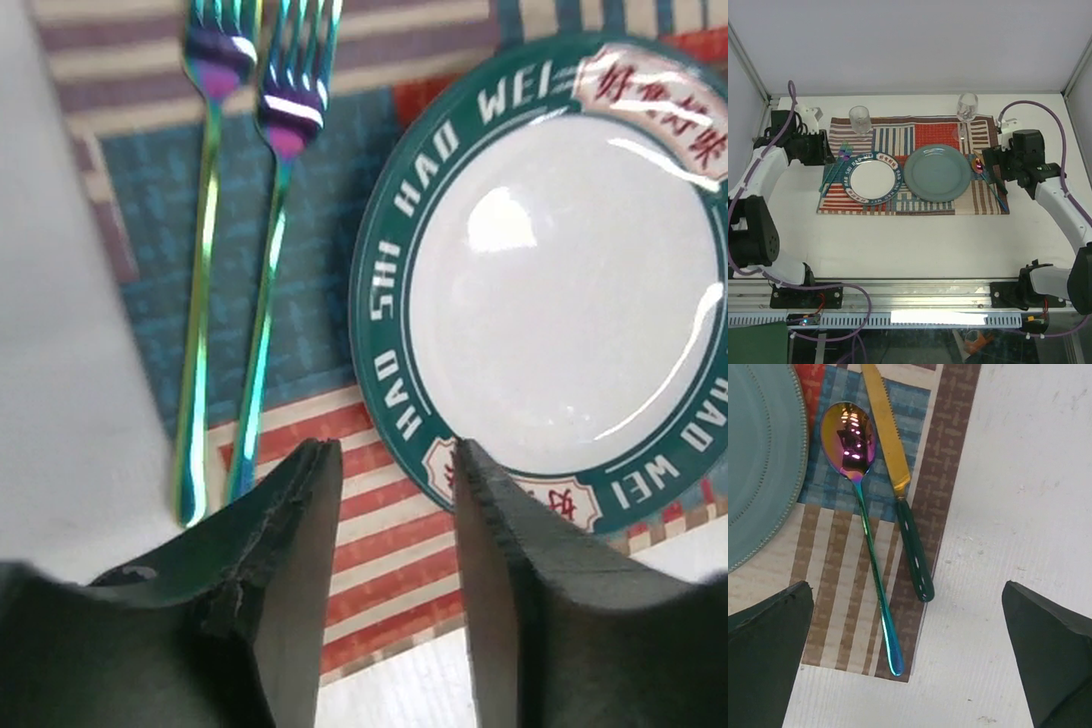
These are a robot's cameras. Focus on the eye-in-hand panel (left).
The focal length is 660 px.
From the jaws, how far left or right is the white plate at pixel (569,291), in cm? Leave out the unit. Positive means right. 7
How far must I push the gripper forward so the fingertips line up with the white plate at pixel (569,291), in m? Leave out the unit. 0.12
